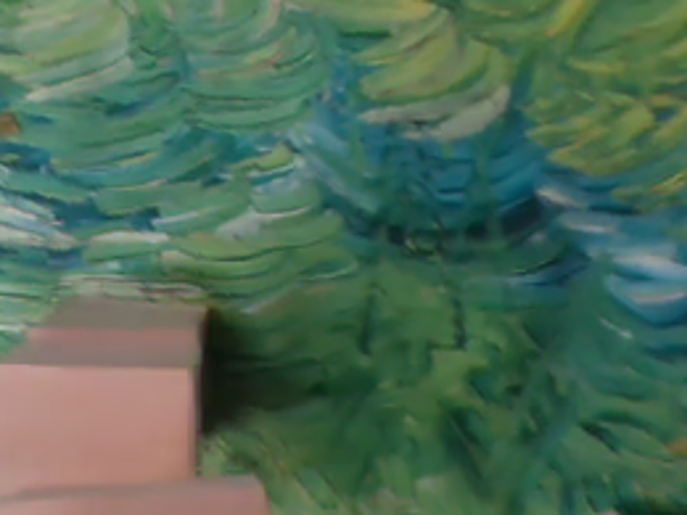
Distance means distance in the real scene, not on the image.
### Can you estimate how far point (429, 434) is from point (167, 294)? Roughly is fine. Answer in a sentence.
It's about 125 millimetres.

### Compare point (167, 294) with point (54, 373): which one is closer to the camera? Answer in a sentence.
That would be point (54, 373).

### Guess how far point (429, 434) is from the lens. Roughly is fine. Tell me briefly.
Roughly 514 millimetres from the viewpoint.

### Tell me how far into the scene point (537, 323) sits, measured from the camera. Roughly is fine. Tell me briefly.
Somewhere near 514 millimetres.

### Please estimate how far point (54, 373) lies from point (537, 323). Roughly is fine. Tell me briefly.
Approximately 243 millimetres.

